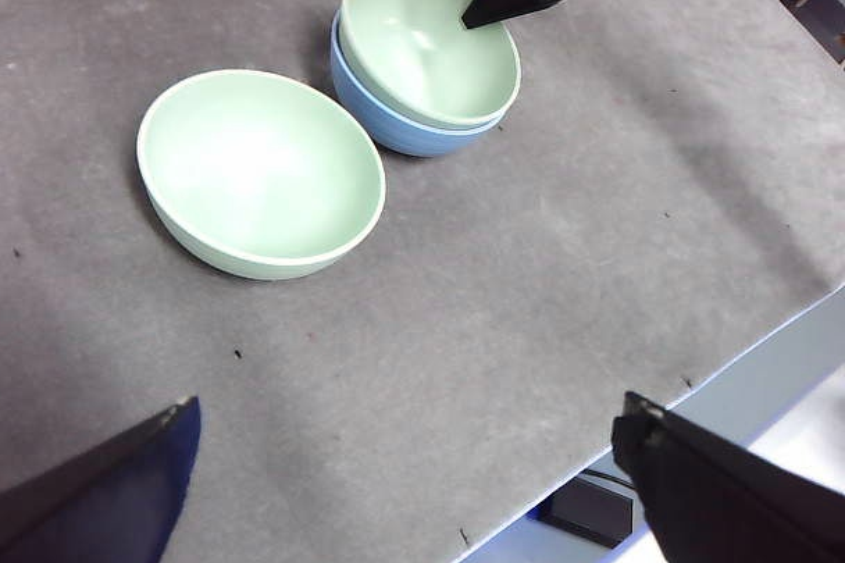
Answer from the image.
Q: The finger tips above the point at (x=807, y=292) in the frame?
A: no
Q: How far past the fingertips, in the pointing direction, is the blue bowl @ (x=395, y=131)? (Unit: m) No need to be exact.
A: 0.33 m
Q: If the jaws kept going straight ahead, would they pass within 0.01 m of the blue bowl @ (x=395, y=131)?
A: no
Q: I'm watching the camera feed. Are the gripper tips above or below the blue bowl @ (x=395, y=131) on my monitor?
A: below
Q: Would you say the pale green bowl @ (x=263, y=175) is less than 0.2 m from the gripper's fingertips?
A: no
